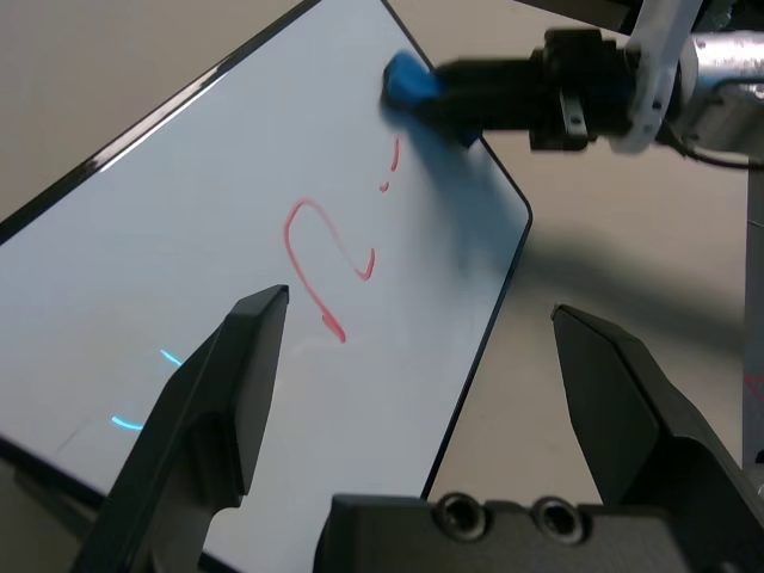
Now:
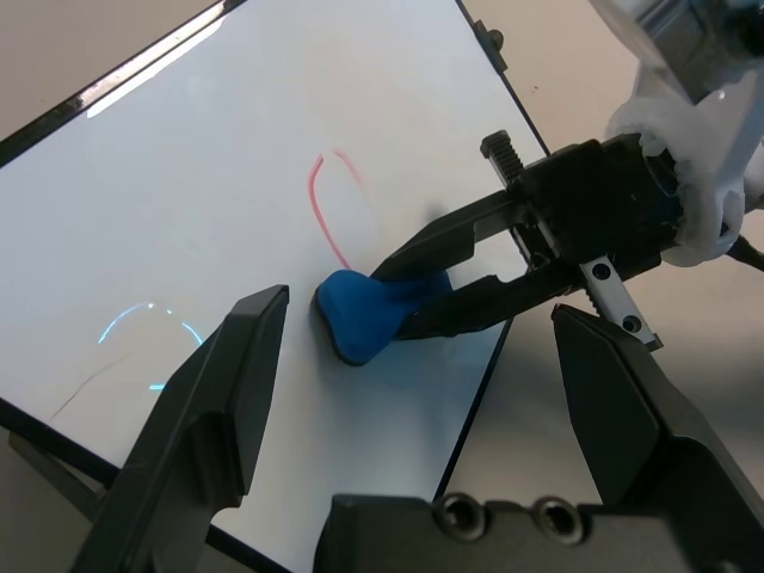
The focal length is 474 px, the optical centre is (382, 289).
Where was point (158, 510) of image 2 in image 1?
on the gripper
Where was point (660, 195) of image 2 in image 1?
moved
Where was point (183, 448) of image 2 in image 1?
on the gripper
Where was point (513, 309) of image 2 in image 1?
moved
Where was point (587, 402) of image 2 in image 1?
on the gripper
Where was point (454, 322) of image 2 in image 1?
moved
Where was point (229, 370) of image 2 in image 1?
on the gripper
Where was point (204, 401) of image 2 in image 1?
on the gripper
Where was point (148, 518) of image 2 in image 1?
on the gripper
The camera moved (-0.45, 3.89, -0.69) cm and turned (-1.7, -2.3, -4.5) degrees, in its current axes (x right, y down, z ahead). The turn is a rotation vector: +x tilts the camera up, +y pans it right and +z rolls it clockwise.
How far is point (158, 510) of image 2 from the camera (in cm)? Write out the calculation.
In image 1: it moves with the camera, so can't triangulate
Depth by eye ≈ 6.3 cm
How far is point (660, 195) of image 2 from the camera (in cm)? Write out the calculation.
In image 1: it moved, so can't triangulate
Depth by eye ≈ 17.7 cm
